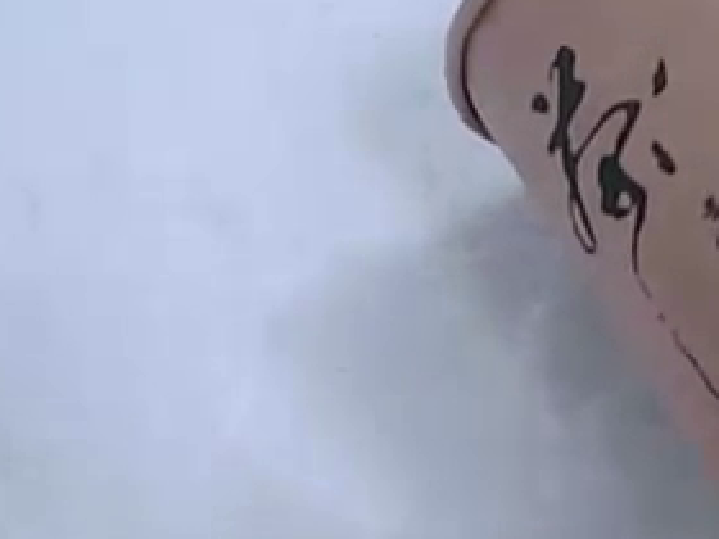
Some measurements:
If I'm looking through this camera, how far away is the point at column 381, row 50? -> The point at column 381, row 50 sits about 21.2 cm away.
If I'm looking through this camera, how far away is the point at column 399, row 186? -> The point at column 399, row 186 sits about 19.7 cm away.
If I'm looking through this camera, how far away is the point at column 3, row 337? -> The point at column 3, row 337 sits about 19.9 cm away.
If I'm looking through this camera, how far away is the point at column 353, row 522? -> The point at column 353, row 522 sits about 17.0 cm away.
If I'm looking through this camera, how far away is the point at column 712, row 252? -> The point at column 712, row 252 sits about 12.8 cm away.
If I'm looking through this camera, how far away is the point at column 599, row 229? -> The point at column 599, row 229 sits about 14.0 cm away.
